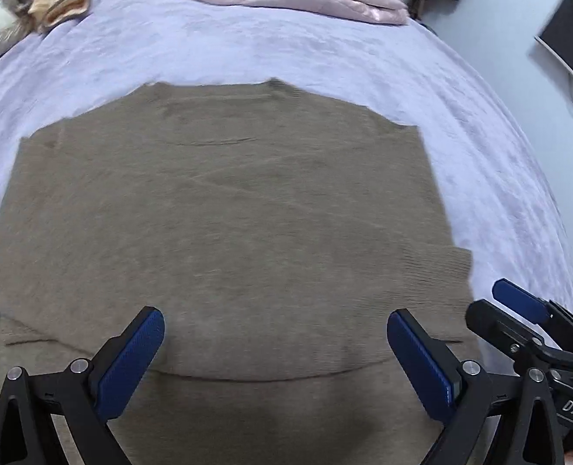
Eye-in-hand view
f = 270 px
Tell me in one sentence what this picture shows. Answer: The picture shows an olive-brown garment laid on a pale lavender bed cover, with black and blue gripper parts in front of it.
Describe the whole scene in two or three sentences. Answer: An olive-brown garment that looks like a sweater lies spread out and partly folded on a pale lavender bed cover. Black gripper parts with blue pads reach in from the lower edges of the view. A plain light surface shows in the upper right corner.
Distance from the sweater at <219, 223> to the spot at <267, 99>? Reply in plain English. Answer: Just about 14.7 centimetres.
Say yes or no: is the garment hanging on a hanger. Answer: No, it is lying flat.
